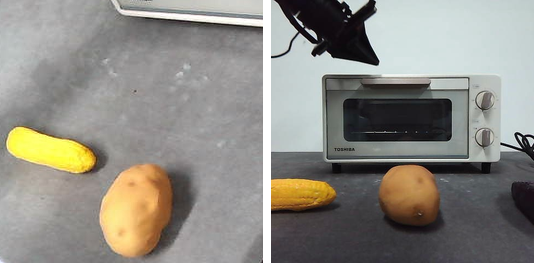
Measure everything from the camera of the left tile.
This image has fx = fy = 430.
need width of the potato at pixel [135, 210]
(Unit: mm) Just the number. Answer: 68
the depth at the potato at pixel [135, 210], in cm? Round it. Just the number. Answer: 39
